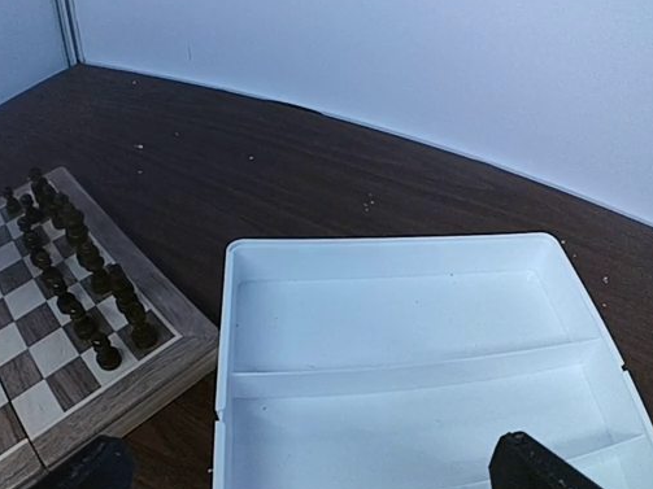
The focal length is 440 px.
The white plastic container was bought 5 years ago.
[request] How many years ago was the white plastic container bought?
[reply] 5 years ago.
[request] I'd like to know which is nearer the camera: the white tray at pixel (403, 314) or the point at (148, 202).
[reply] The white tray at pixel (403, 314)
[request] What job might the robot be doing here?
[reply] It may be moving chess pieces between the board and the white container.
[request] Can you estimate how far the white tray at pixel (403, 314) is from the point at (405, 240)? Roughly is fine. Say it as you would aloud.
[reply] Six centimetres
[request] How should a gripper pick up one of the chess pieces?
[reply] Gently, without knocking over its neighbours.
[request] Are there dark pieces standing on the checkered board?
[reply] Yes, there are.
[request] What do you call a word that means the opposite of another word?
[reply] A word with the opposite meaning is called an antonym.
